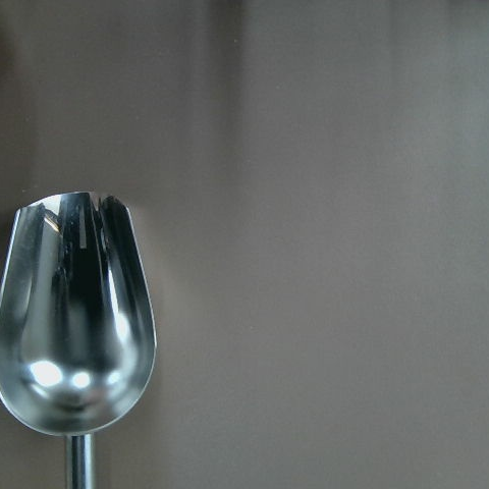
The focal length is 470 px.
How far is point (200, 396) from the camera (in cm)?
32.7
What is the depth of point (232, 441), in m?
0.330
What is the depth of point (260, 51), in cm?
31.8
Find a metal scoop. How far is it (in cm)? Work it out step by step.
Pixel: (73, 343)
Edges: (59, 434), (98, 194)
Size in pixels = sqrt((98 - 59)**2 + (434 - 194)**2) = 243 px
True size ~ 14.8 cm
Depth = focal length * true size / size in pixels = 470 * 14.8 / 243 = 28.6 cm
